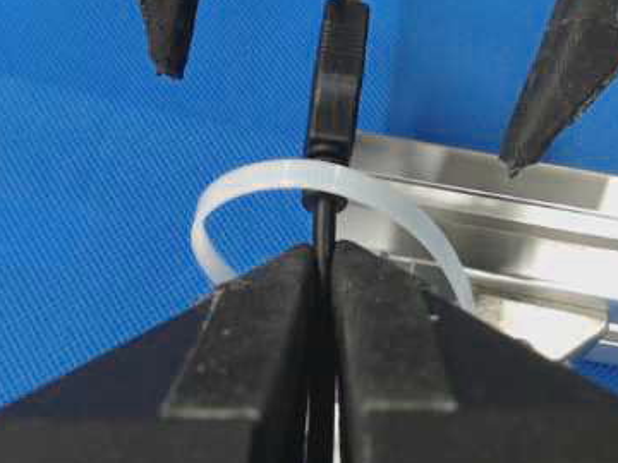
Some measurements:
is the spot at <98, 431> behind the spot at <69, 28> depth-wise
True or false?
false
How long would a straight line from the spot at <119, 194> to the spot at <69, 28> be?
4.4 cm
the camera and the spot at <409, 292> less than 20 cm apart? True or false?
true
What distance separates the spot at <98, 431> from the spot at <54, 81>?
15.8 cm
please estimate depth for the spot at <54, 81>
23.4 cm
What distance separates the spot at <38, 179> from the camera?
22.2 cm
